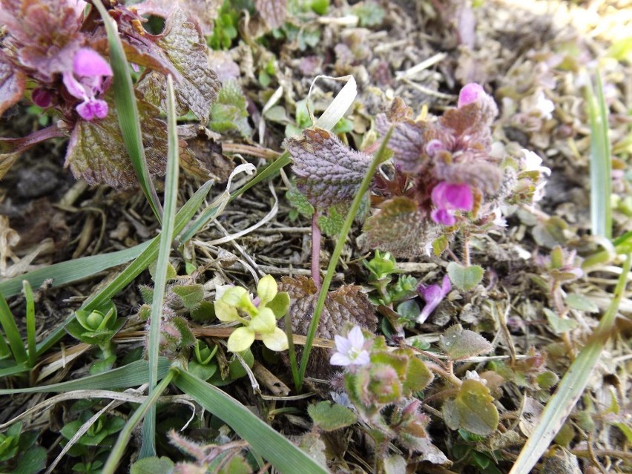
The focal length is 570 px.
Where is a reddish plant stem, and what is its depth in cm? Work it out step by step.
Location: (316, 250)
Endpoints: (314, 210), (319, 289)
Size in the image = √((319 - 314)² + (289 - 210)²) = 79 px
Physical size ≈ 1.6 cm
Depth = focal length × physical size / size in the image = 570 × 1.6 / 79 = 11.5 cm
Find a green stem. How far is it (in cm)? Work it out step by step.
Location: (338, 252)
Endpoints: (298, 388), (392, 127)
Size in the image = √((392 - 298)² + (388 - 127)²) = 277 px
Physical size ≈ 4.5 cm
Depth = focal length × physical size / size in the image = 570 × 4.5 / 277 = 9.3 cm
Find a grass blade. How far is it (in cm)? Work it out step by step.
Location: (161, 268)
Endpoints: (146, 455), (170, 75)
Size in the image = √((170 - 146)² + (455 - 75)²) = 381 px
Physical size ≈ 6.2 cm
Depth = focal length × physical size / size in the image = 570 × 6.2 / 381 = 9.3 cm
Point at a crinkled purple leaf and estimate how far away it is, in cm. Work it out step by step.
Location: (188, 66)
Endpoints: (176, 8), (202, 122)
Size in the image = √((202 - 176)² + (122 - 8)²) = 117 px
Physical size ≈ 2.3 cm
Depth = focal length × physical size / size in the image = 570 × 2.3 / 117 = 11.2 cm
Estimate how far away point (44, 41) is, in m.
0.089
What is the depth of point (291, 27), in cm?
15.4
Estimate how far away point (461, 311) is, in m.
0.121
